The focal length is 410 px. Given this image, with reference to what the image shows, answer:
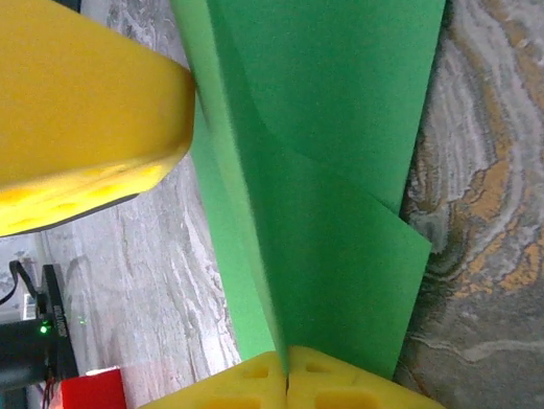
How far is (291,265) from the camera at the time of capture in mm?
90

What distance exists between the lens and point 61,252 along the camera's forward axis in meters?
0.419

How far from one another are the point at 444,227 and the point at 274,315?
0.130 ft

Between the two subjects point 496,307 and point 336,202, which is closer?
point 496,307

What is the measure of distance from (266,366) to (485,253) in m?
0.046

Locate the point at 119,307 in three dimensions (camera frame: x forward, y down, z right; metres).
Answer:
(0.242, 0.061, -0.090)

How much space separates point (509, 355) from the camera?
0.202 feet

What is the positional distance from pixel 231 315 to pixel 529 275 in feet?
0.294

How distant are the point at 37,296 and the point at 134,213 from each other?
331 mm

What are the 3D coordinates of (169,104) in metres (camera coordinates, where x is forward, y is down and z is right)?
(0.069, -0.017, -0.017)

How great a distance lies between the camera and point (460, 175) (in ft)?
0.226

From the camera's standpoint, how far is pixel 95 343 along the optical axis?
29.6 cm

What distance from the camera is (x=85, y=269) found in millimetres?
323

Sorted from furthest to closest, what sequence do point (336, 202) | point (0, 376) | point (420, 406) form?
point (0, 376), point (336, 202), point (420, 406)

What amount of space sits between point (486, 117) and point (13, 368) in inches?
17.33

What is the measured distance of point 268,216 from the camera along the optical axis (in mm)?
91

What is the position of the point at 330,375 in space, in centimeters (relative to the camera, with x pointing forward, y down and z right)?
(7.6, 3.2, 1.1)

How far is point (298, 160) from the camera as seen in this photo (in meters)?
0.090

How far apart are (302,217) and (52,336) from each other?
394 millimetres

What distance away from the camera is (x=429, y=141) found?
0.242 feet

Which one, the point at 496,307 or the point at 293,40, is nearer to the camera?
the point at 496,307

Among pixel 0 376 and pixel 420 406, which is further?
pixel 0 376

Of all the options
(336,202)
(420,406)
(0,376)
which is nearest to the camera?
(420,406)
